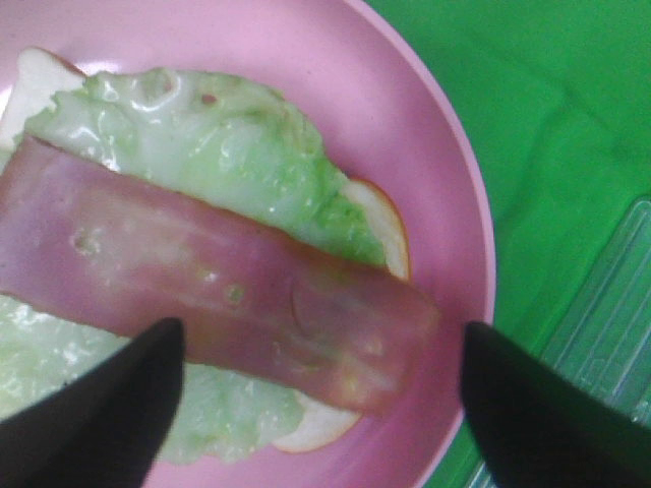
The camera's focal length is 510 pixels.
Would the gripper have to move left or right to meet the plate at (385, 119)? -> Right.
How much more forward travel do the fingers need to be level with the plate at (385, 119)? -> 64 millimetres.
